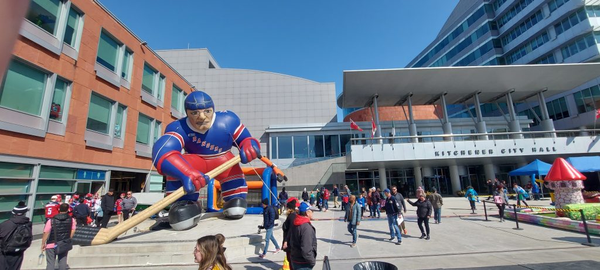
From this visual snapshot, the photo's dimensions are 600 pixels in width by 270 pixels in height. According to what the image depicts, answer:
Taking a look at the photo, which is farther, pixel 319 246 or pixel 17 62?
pixel 17 62

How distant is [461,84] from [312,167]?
16.7 m

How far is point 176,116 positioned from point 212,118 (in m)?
15.8

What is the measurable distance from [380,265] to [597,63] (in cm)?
3423

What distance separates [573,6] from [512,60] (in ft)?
31.6

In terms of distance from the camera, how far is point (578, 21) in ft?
98.9

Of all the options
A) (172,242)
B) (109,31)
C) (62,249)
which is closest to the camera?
(62,249)

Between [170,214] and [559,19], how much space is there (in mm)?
44789

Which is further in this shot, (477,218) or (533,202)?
(533,202)

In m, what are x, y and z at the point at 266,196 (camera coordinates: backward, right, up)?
(-14.29, -1.73, -3.22)

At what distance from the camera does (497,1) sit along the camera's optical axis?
1646 inches

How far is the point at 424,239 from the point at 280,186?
65.0ft

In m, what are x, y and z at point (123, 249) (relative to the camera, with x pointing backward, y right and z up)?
(-7.49, -4.84, -3.15)

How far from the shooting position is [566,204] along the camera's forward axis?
11609 millimetres

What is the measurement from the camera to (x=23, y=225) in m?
5.43

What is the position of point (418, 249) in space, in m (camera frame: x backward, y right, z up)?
(-8.03, 3.49, -3.38)

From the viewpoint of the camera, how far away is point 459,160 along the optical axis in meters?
24.8

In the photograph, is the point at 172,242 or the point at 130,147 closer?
the point at 172,242

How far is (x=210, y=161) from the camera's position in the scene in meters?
9.70

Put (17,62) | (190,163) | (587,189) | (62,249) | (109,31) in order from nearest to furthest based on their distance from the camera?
(62,249) → (190,163) → (17,62) → (109,31) → (587,189)

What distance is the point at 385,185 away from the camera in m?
25.6

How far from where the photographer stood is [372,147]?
23141 mm

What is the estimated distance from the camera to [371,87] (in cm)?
2653
